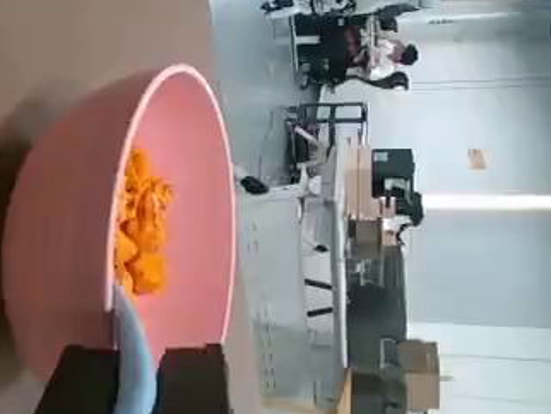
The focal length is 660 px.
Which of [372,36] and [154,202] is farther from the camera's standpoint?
[372,36]

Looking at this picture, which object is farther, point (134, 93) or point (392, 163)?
point (392, 163)

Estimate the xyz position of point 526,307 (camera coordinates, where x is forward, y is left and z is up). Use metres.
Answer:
(5.334, -1.868, -0.748)

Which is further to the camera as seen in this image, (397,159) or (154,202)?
(397,159)

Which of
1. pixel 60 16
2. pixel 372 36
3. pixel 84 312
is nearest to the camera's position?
pixel 84 312

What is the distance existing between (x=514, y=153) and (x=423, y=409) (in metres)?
3.552

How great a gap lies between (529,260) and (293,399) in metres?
3.195

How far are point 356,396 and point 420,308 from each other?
2567 mm

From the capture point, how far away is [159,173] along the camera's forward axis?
0.941 feet

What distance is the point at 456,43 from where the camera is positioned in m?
6.460

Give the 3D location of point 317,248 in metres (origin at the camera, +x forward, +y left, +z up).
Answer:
(2.670, -0.157, -0.162)

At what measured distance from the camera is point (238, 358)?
60.3 centimetres

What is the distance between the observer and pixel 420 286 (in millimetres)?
5590

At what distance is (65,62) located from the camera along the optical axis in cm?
26.0

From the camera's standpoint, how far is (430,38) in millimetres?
6507

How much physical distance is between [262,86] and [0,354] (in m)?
4.723

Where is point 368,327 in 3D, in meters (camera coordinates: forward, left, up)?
(2.790, -0.367, -0.486)

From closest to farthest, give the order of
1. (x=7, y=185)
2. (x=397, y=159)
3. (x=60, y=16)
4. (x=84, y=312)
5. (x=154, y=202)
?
(x=84, y=312) < (x=7, y=185) < (x=60, y=16) < (x=154, y=202) < (x=397, y=159)

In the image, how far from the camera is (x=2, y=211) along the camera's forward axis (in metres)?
0.216

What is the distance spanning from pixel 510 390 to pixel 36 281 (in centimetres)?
509.6

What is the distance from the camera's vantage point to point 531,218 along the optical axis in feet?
19.133

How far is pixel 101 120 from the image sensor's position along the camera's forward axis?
0.191 m

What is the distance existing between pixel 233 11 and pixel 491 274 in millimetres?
3039
